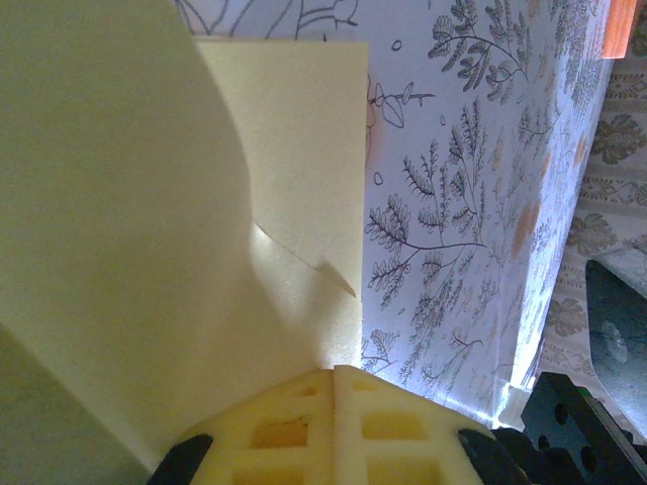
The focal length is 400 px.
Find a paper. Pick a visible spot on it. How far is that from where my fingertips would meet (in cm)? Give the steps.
Where the fingertips would meet: pixel (334, 387), depth ≈ 9.4 cm
Paper: pixel (147, 292), depth ≈ 5.3 cm
Forward = object depth - fingertip depth = 5.3 - 9.4 = -4.1 cm
Right of the fingertips ≈ -2.6 cm
Down from the fingertips ≈ -2.8 cm
Straight-line distance = √(forward² + right² + down²) = √((-4.1)² + (-2.6)² + (-2.8)²) = 5.6 cm
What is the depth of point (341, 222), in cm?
8.5
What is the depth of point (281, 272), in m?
0.07
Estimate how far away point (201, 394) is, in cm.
6.5
